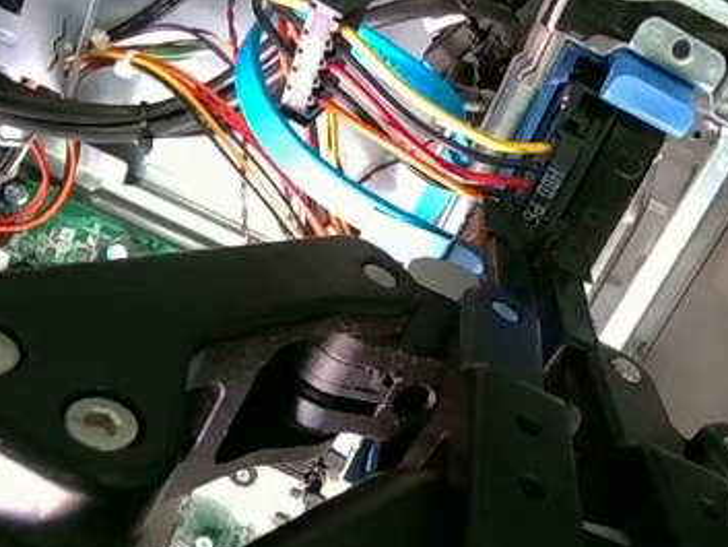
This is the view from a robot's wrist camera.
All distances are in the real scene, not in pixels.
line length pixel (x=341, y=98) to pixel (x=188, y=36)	17.0 centimetres
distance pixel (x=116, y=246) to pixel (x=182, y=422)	25.9 centimetres
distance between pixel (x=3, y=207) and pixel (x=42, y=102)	9.6 centimetres
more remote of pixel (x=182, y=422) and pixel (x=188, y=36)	pixel (x=188, y=36)
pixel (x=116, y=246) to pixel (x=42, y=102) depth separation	7.1 centimetres
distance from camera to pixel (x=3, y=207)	33.1 centimetres
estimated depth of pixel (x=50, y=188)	32.8 centimetres
